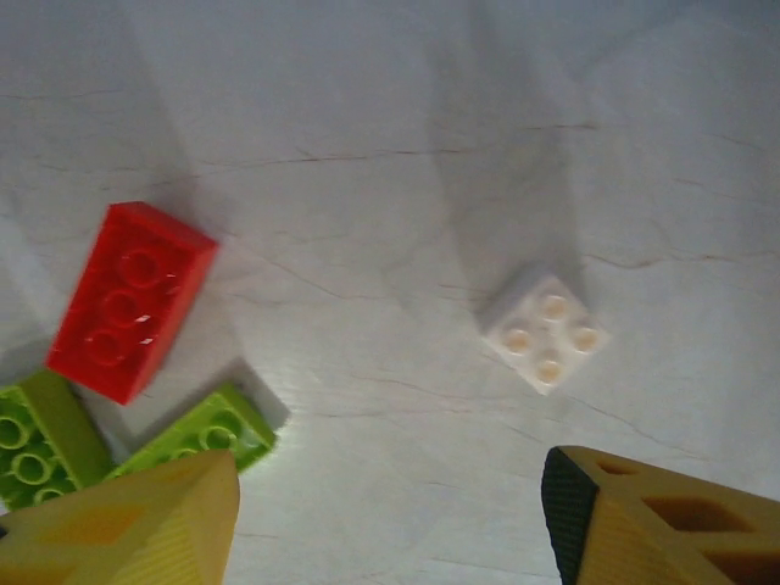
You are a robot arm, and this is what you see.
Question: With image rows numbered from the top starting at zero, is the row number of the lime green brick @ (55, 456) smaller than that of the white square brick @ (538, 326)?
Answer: no

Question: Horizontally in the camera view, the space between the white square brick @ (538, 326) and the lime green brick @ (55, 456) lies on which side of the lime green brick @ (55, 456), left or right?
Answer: right

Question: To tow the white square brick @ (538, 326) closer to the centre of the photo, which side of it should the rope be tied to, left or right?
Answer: left

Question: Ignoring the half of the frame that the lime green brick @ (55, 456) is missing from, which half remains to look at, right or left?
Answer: left

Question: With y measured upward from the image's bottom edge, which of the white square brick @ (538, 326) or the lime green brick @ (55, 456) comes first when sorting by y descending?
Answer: the white square brick

